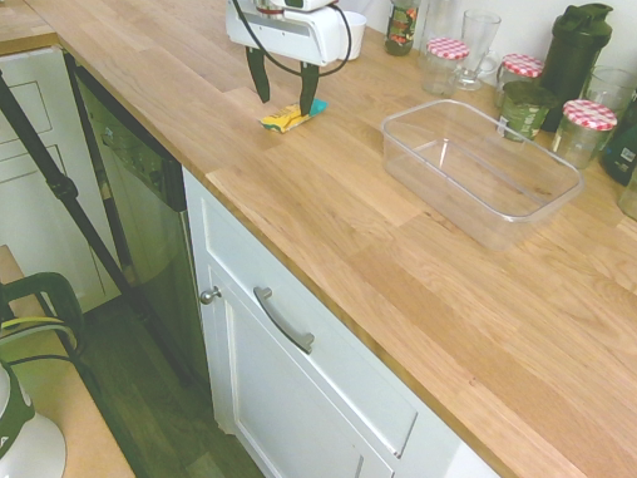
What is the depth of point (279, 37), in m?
0.72
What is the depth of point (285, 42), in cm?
71.5
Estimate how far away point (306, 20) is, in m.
0.67
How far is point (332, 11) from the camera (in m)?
0.68
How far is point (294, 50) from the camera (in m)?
0.71
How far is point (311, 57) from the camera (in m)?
0.70
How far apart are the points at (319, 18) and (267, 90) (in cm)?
19.7
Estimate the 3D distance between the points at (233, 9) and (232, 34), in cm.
4.2
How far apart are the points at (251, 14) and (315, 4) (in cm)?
13.4
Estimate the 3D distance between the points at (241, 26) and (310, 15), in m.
0.15
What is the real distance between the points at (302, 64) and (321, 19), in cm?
8.6
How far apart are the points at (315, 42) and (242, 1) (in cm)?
13.9
